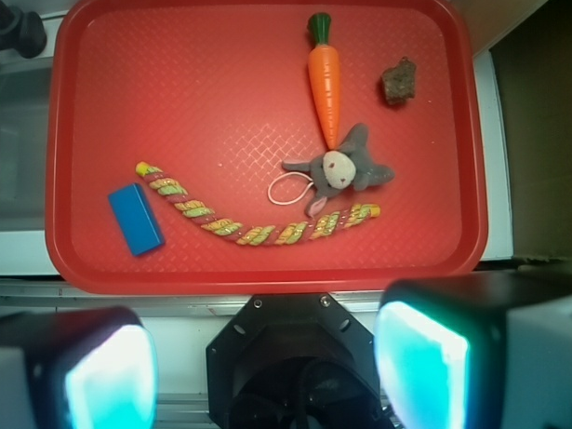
How far does the grey plush mouse lie from the point of view of this shot (inches)? Round it. Format: JSON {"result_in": 10}
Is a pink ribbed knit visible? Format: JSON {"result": false}
Work out how far the rock at (x=399, y=83) is from pixel (x=228, y=258). Give it in inches. Round it. Format: JSON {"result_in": 9}
At which pixel can you see a blue block, and how far away, in inches? Format: JSON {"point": [135, 220], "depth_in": 11}
At which pixel can you see a toy carrot, and how far away, in inches? Format: JSON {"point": [325, 83], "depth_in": 11}
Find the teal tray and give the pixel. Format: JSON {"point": null}
